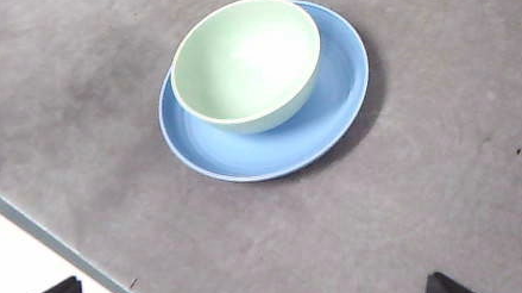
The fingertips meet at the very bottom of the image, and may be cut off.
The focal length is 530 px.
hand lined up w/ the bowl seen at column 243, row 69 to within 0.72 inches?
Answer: no
